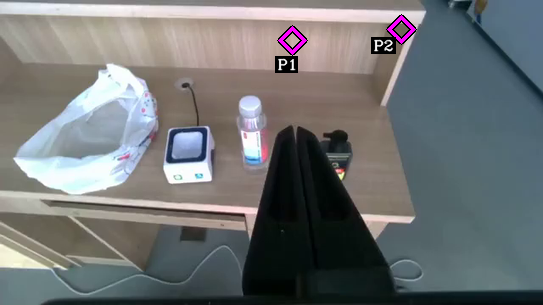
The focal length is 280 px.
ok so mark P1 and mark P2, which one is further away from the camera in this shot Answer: mark P1
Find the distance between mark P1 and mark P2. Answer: 27cm
